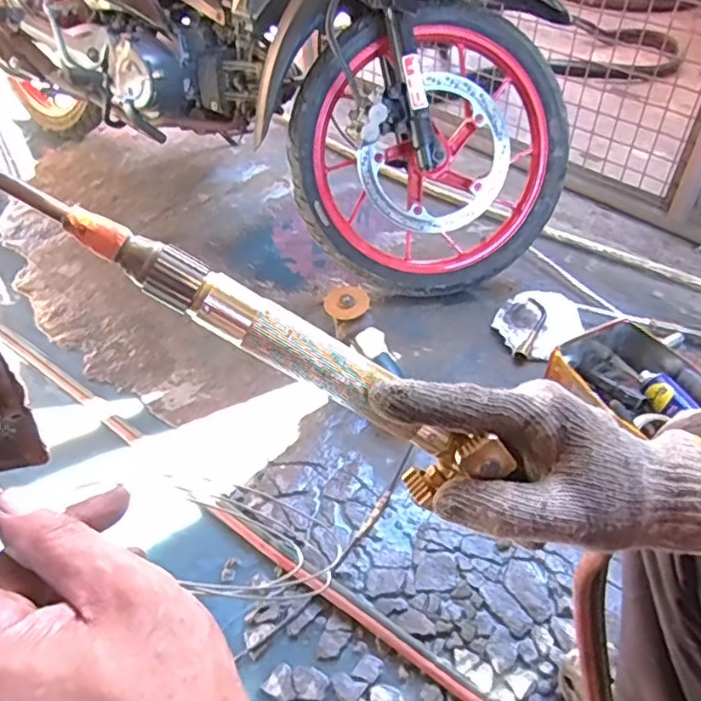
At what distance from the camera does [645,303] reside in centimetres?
126.3

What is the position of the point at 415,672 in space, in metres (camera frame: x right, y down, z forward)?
(0.080, 0.394, 0.751)

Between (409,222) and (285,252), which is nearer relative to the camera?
(409,222)

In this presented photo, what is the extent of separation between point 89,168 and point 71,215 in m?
1.655

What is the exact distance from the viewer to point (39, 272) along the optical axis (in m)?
1.405

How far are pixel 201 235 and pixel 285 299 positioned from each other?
1.149 feet

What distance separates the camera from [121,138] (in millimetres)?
1896

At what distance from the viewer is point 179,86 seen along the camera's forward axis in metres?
1.396

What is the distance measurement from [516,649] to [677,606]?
0.373 m

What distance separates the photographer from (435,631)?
78.6 centimetres

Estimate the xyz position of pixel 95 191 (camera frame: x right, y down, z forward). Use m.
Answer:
(-0.677, -0.422, 1.633)

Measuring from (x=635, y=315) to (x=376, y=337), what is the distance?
55.3 cm

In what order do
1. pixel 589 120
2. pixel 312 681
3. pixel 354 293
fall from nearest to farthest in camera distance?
pixel 312 681 → pixel 354 293 → pixel 589 120

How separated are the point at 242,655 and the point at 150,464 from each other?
1.160 feet

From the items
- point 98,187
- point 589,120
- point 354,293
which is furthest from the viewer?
point 98,187

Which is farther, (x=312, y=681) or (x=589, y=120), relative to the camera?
(x=589, y=120)

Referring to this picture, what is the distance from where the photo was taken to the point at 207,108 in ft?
4.661

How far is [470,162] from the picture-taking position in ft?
5.802

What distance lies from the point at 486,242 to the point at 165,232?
769mm

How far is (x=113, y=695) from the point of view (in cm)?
18.8

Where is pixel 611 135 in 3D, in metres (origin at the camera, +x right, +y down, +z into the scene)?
(0.632, -0.521, 1.489)

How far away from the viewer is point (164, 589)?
21.6 centimetres

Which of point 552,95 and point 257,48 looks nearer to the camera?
point 552,95
